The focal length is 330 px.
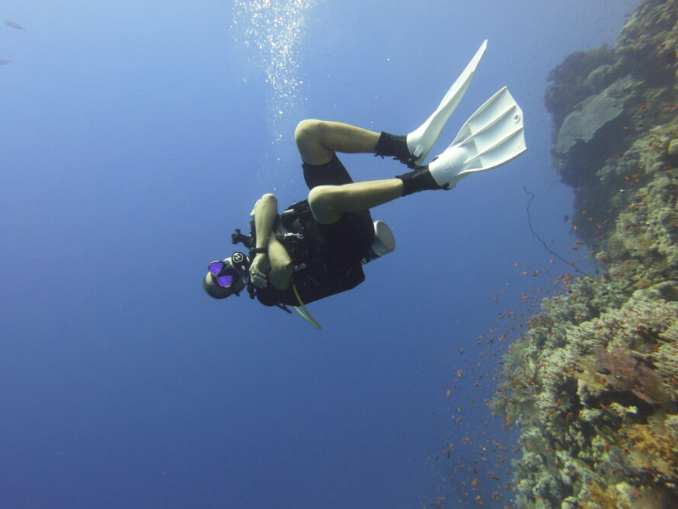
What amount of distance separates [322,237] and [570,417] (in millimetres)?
3886

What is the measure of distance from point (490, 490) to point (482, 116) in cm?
3249

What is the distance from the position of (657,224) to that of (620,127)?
7770 mm

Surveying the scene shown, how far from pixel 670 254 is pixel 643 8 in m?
12.3

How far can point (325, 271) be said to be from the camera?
10.8ft

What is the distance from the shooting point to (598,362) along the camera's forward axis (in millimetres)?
3792

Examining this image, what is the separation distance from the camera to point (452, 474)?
98.9ft

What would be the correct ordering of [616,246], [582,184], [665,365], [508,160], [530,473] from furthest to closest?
[582,184]
[616,246]
[530,473]
[665,365]
[508,160]

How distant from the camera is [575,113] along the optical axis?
13748 mm

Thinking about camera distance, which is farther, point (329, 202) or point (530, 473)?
point (530, 473)

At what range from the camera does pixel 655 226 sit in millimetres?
6178

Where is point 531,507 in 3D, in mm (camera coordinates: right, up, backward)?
(3318, -4369, -5900)

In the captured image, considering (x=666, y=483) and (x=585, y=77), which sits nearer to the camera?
(x=666, y=483)

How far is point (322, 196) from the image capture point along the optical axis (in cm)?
253

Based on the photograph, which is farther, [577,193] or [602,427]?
[577,193]

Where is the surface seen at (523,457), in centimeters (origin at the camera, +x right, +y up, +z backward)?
(320, -352, -592)

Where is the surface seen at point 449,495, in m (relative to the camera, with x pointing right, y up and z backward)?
(10.44, -22.99, -32.41)

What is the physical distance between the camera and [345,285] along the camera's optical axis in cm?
355

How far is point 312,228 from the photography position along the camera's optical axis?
326 centimetres

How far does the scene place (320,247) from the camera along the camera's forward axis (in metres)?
3.13

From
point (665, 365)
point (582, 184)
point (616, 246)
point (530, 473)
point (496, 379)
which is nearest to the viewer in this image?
point (665, 365)

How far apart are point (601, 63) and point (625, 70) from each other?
3.80 m

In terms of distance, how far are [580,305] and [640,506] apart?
4.83 metres
